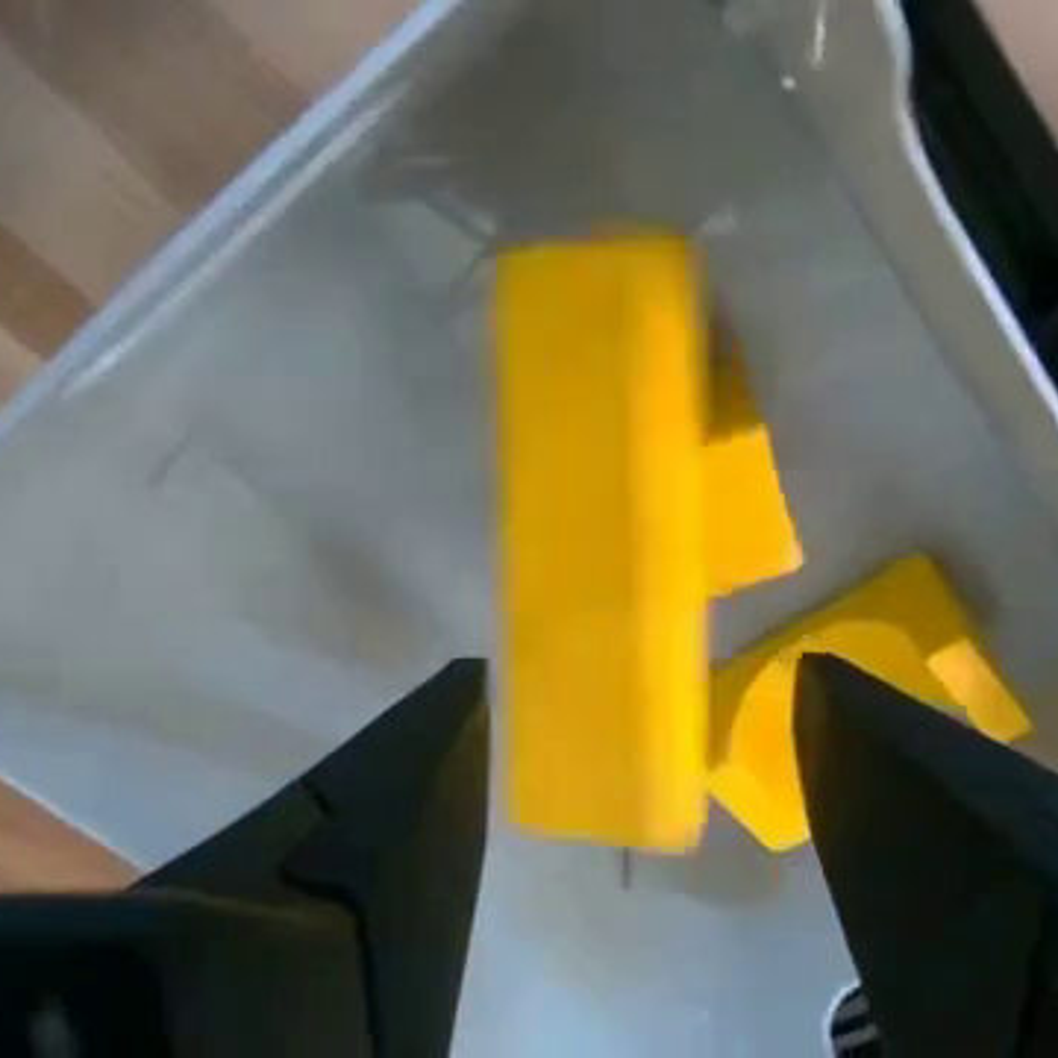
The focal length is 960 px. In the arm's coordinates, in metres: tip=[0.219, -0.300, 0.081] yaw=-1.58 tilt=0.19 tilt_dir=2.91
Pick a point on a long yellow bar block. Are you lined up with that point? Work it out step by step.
Long yellow bar block: at (603, 530)
Spot straight below the gripper: (643, 544)
Gap right in the image ≈ -0.005 m
Gap up in the image ≈ 0.000 m
Image right, in the arm's axes = (cos(yaw), sin(yaw)) = (cos(-1.58), sin(-1.58)) = (-0.009, -1.000)
Image up, in the arm's axes = (-sin(yaw), cos(yaw)) = (1.000, -0.009)
Move = gap right * image right + gap up * image up = -0.005 * (-0.009, -1.000) + 0.000 * (1.000, -0.009) = (0.000, 0.005) m
Goal = tip + move = (0.219, -0.300) + (0.000, 0.005) = (0.219, -0.295) m
Distance to move = sqrt(0.000^2 + 0.005^2) = 0.005 m
Lined up (within 0.02 m)? 0.005 < 0.02, so yes
